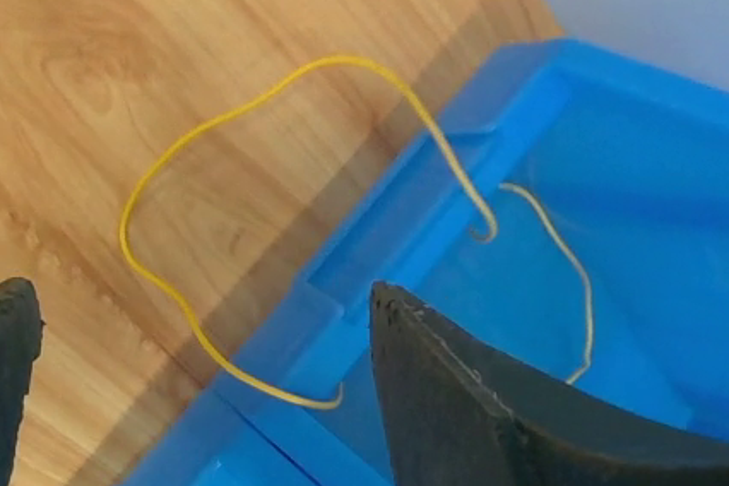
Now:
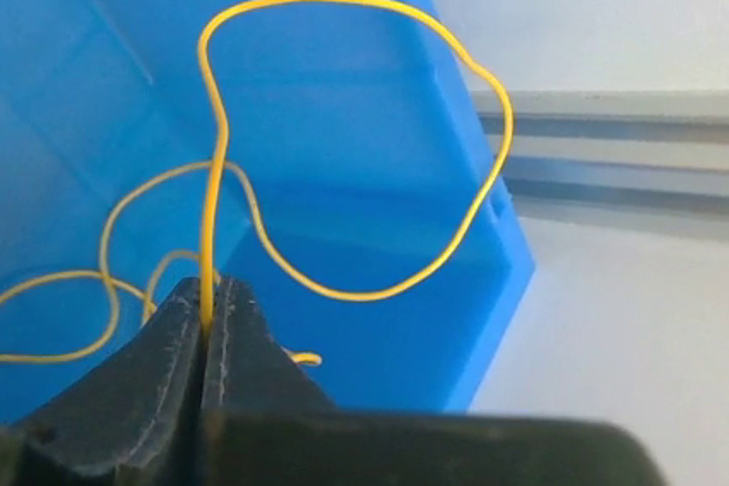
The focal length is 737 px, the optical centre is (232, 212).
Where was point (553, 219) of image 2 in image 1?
out of view
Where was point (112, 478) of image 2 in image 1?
on the gripper
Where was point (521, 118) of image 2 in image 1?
out of view
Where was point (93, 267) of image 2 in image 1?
hidden
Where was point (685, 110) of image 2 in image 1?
out of view
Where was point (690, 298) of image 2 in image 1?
out of view
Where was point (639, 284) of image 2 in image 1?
out of view
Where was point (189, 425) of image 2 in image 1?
on the gripper
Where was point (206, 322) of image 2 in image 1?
on the gripper
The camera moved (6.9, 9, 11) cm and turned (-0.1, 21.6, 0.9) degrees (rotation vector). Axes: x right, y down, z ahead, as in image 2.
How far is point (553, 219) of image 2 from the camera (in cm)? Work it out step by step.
Match in image 1: out of view, so can't triangulate
Depth ≈ 24.1 cm
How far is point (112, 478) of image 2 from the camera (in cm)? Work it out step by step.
Match in image 1: it moves with the camera, so can't triangulate
Depth ≈ 4.7 cm
